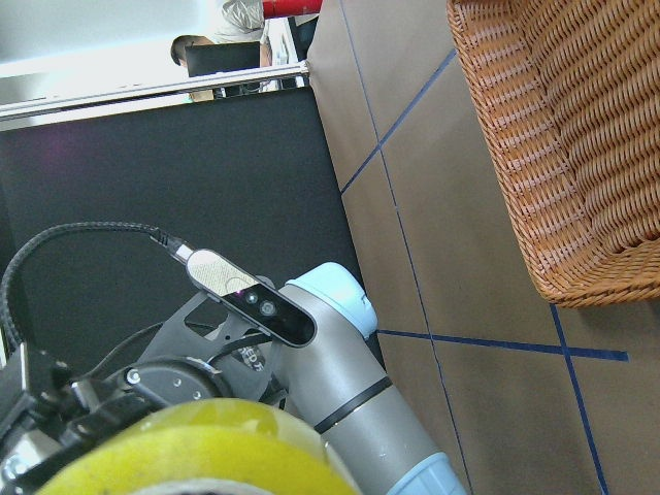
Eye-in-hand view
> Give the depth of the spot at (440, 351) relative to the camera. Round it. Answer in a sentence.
The z-distance from the camera to the spot at (440, 351) is 91cm.
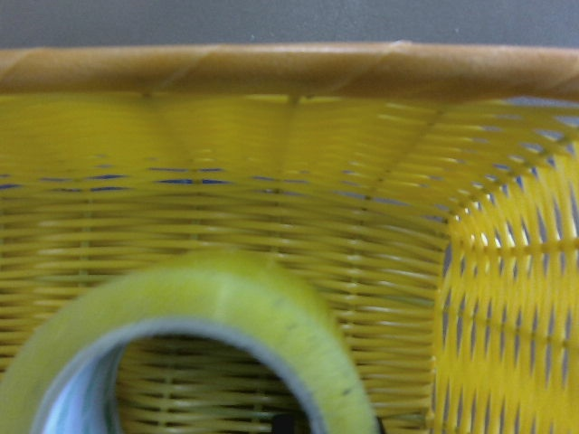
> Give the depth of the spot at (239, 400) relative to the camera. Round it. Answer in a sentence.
The z-distance from the camera to the spot at (239, 400) is 16cm.
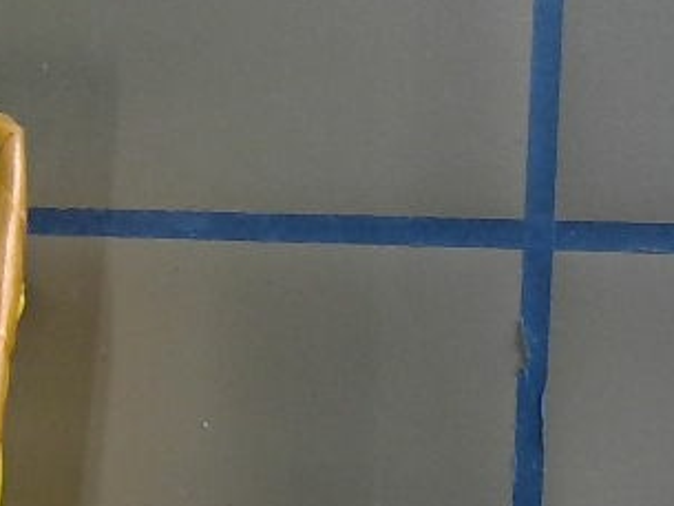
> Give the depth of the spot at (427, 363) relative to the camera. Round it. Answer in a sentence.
The z-distance from the camera to the spot at (427, 363) is 34cm.
